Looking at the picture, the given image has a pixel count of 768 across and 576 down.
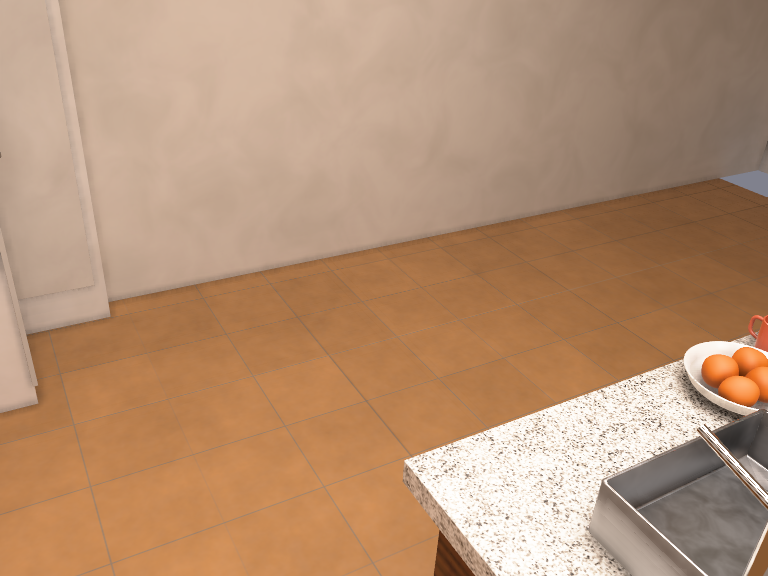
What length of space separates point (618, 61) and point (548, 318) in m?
2.02

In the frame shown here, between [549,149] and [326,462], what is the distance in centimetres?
289.0

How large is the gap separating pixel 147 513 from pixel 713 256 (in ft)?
12.23

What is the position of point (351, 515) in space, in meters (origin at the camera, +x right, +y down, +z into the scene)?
(-0.116, 0.814, 2.534)

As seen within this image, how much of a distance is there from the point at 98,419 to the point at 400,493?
1.28m

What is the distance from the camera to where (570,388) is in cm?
325.2

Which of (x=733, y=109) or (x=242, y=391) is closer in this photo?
(x=242, y=391)

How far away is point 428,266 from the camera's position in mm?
4228

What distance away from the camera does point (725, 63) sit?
206.06 inches

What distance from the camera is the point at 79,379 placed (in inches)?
123.15

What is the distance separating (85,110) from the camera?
321.6 cm

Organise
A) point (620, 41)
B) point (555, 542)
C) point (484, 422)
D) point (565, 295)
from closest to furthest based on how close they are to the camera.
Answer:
point (555, 542) < point (484, 422) < point (565, 295) < point (620, 41)

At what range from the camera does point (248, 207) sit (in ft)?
12.62

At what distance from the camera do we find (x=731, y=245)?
4707mm

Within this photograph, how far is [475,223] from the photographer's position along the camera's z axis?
4.73m

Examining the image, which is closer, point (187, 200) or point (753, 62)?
point (187, 200)

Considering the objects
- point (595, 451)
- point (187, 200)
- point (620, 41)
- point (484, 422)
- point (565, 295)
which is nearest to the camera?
point (595, 451)

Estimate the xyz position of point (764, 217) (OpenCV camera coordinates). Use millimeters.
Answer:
(2773, -514, 5161)

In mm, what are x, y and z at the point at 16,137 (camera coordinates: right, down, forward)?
(-1547, -634, 2981)

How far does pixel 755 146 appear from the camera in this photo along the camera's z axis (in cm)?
589.9

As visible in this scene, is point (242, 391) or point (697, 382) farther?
point (242, 391)

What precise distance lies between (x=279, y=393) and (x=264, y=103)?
150.3 cm

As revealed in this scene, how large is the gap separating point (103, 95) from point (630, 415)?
2.71 meters
